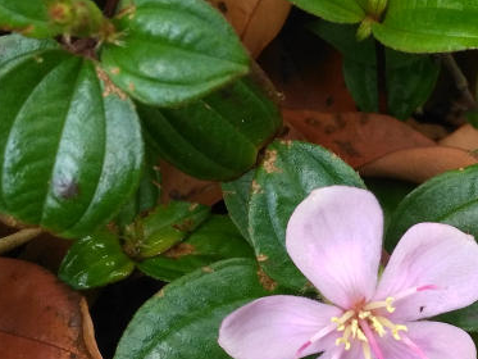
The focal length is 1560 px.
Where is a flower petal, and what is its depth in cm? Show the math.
Pixel: (338, 242)
Endpoints: (329, 187), (346, 307)
Apparent span = √((346 − 329)² + (307 − 187)²) = 121 px
True span ≈ 1.5 cm
Depth = focal length × true span / apparent span = 1560 × 1.5 / 121 = 19.3 cm
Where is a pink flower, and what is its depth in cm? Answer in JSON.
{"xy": [365, 321], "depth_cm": 20.3}
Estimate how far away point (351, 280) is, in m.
0.201
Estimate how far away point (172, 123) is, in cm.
20.4
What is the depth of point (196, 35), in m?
0.186
